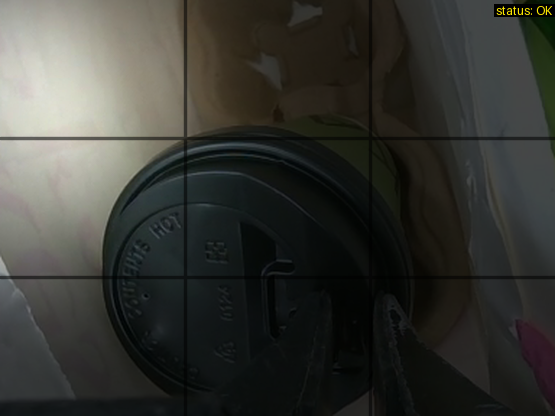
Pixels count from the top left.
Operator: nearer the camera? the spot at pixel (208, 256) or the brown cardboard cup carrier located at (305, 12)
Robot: spot at pixel (208, 256)
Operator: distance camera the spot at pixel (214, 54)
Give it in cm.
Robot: 27
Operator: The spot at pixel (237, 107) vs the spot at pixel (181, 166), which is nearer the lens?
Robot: spot at pixel (181, 166)
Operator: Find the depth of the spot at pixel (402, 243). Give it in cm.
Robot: 15
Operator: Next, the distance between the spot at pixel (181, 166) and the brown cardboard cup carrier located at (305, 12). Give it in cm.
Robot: 14
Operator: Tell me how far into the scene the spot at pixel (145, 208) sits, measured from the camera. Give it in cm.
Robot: 15
